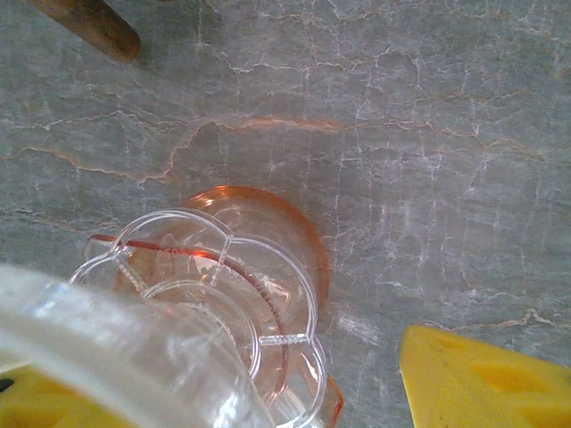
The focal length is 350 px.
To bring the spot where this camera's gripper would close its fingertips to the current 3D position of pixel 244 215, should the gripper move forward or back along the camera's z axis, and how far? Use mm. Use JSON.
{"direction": "forward", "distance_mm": 113}

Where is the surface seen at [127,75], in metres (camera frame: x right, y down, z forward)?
(-0.095, -0.079, 0.202)

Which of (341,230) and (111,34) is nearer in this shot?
(111,34)

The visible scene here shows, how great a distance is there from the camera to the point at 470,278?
0.198 meters

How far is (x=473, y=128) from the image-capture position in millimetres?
185

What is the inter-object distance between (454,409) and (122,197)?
20.6 cm

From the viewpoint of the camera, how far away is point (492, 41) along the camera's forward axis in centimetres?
17.7

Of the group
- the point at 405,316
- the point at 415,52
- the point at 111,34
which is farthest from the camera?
the point at 405,316

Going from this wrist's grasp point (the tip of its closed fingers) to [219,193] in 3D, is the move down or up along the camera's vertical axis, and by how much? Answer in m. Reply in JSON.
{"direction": "up", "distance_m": 0.045}

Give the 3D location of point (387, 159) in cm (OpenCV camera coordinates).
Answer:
(5.5, -2.9, 19.3)

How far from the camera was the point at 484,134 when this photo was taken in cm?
18.5

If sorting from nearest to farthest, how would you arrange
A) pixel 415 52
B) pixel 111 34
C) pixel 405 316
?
pixel 111 34 < pixel 415 52 < pixel 405 316

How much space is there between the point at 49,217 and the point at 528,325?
300 mm

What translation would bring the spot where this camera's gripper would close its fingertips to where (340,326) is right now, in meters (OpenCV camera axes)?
(0.031, 0.035, 0.119)

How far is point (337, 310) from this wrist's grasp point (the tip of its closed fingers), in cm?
12.4

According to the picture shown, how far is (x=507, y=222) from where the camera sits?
0.626 feet

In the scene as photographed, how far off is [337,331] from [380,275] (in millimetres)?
44

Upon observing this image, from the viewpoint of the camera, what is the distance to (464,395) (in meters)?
0.062

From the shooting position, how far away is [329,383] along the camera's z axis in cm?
21.7

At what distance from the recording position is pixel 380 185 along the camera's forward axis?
196 mm

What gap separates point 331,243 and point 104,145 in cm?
14.9

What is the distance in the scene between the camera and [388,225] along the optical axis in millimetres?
199

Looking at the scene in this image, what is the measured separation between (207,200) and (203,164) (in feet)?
0.070

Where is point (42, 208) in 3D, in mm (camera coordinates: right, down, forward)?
(-159, -2, 223)

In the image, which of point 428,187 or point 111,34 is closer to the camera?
point 111,34

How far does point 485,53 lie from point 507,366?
16.7cm
